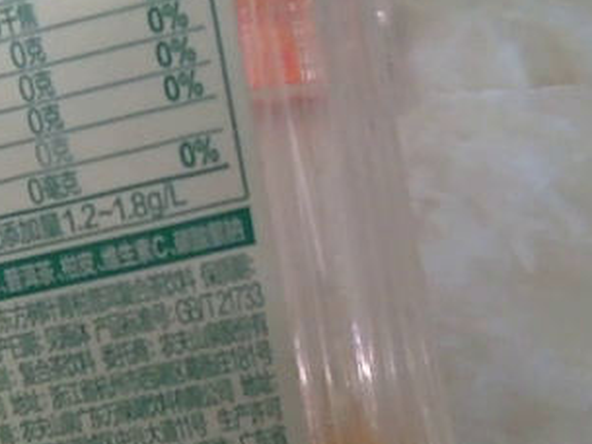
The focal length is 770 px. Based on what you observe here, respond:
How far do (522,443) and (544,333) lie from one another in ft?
0.158

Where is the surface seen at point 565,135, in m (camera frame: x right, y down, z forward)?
(0.124, -0.041, 0.380)

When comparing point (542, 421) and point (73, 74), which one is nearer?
point (73, 74)

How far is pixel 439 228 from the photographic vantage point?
377 millimetres

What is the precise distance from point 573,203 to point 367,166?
9.4cm

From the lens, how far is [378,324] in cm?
36.0

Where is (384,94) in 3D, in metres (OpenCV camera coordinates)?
(0.043, -0.064, 0.396)

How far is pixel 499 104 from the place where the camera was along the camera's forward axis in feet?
1.279

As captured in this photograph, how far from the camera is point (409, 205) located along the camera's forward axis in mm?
378

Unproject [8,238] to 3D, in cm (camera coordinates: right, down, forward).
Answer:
(-2.3, 0.1, 5.9)

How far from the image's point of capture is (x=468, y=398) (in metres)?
0.353

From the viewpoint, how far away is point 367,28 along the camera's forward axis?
0.408m

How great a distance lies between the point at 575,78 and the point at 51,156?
368 mm

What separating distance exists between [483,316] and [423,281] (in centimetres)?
3.0

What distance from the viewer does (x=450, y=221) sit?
1.238ft

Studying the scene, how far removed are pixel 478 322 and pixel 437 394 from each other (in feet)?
0.127

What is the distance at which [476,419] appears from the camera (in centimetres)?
35.1

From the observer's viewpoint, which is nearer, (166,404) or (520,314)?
(166,404)

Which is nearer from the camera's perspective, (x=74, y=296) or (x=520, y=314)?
(x=74, y=296)

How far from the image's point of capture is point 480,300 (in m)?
0.365
